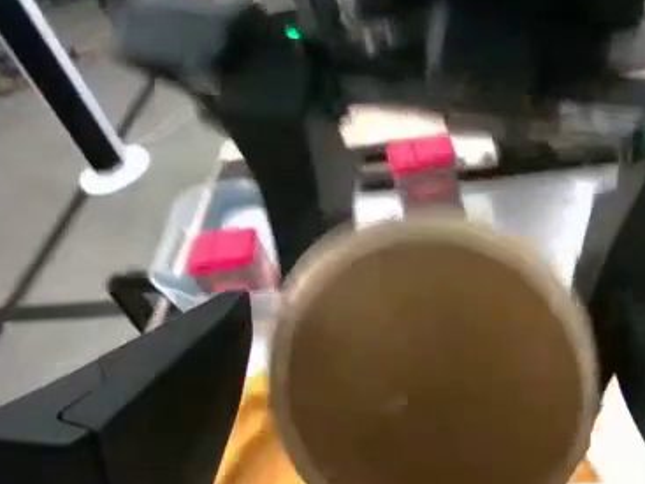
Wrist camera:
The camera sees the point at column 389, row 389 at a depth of 102 mm.
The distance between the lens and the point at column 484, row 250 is 98 mm.
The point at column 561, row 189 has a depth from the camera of 580 mm.
